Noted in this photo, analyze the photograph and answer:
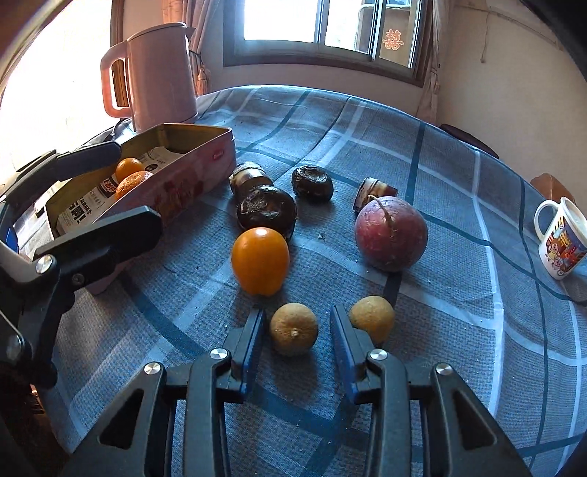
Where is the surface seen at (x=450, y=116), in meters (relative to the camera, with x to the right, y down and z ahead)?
(1.561, -1.381, 1.557)

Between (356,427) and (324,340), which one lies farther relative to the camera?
(324,340)

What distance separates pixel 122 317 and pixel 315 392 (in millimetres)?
130

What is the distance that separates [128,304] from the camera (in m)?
0.119

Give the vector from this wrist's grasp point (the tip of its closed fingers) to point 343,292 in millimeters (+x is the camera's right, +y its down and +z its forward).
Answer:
(29, -11, 12)

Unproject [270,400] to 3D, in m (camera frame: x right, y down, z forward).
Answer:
(-0.013, 0.074, 0.095)

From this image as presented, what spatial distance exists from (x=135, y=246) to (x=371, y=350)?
0.097 m

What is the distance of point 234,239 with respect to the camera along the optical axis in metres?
0.162

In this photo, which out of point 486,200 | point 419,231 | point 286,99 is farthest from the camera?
point 286,99

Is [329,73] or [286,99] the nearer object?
[286,99]

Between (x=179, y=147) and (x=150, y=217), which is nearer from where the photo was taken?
(x=150, y=217)

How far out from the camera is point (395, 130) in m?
0.280

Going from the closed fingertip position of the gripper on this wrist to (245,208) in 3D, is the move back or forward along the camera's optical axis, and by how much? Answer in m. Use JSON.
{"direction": "forward", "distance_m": 0.022}

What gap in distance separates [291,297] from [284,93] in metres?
0.376

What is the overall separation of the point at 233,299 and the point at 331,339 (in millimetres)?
62

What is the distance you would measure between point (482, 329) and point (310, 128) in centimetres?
31.9

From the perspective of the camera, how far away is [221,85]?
2.786ft

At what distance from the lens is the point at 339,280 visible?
0.146m

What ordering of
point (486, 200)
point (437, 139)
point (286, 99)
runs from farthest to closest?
point (286, 99) → point (437, 139) → point (486, 200)

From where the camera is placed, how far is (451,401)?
0.046m

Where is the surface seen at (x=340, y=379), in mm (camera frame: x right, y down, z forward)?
(23, 67, 104)

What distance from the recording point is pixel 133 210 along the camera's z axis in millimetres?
63

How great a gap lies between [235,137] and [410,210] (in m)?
0.274

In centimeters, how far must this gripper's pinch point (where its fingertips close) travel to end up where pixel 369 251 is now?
5.9

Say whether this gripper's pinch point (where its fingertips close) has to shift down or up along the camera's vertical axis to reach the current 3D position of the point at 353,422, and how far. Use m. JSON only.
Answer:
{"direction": "down", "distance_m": 0.050}

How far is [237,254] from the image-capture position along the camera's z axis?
0.407 ft

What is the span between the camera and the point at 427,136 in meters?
0.268
